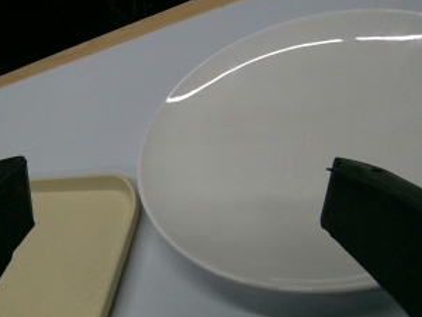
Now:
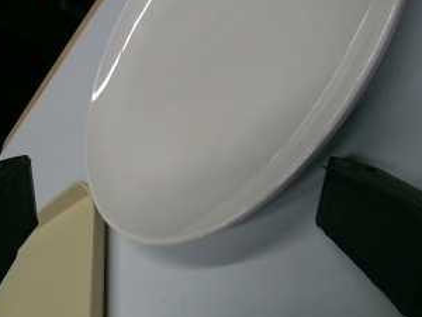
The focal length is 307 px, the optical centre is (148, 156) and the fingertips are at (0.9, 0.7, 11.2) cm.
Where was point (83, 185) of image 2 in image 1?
[123, 178]
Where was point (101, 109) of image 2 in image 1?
[174, 115]
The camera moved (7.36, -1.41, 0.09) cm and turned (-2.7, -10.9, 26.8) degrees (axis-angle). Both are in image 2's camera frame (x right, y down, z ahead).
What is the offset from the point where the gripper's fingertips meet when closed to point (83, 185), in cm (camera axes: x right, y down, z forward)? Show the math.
Match in image 1: (123, 178)
Lens distortion: small
Corrected for the turn = (123, 178) rotated by (2.7, 10.9, -26.8) degrees = (189, 159)
Parallax in x = 189 − 83 = 106 px
Pixels from centre = 189 − 148 = 41 px
Depth = (focal length × move right − pixels from centre × move ahead) ÷ parallax = (307 × 7.36 − 41 × 0.09) ÷ 106 = (2259.52 − 3.69) ÷ 106 = 2255.83 ÷ 106 = 21.3 cm
Right of the camera = (x − centre x) × depth ÷ focal length = (83 − 148) × 21.3 ÷ 307 = -4.5 cm
Down from the camera = (y − centre y) × depth ÷ focal length = (185 − 156) × 21.3 ÷ 307 = 2.0 cm
Offset = (right, down, depth) − fingertips = (-4.5, 2.0, 21.3) − (0.9, 0.7, 11.2) = (-5.4, 1.3, 10.1) cm
Between the fingers? no
